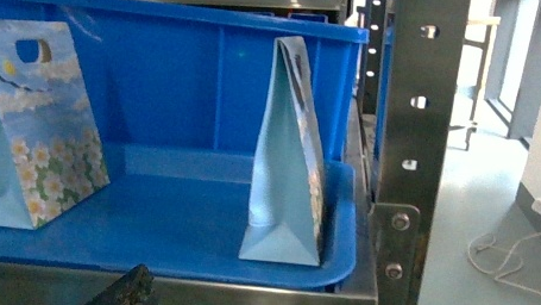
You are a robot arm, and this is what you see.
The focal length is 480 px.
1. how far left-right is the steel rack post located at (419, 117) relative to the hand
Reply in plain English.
I'd say 67mm right.
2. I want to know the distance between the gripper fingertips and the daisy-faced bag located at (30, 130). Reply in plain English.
341mm in a straight line.
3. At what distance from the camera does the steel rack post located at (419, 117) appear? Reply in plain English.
About 355mm from the camera.
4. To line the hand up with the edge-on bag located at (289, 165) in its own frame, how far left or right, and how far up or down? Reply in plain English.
Move the gripper 27mm left and 81mm down.
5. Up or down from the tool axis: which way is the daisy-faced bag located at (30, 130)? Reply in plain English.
The gripper should go down.
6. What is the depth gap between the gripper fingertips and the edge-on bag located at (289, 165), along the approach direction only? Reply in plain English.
198mm from the fingertips.
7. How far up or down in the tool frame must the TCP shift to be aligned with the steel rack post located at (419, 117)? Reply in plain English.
You'd move 70mm down.
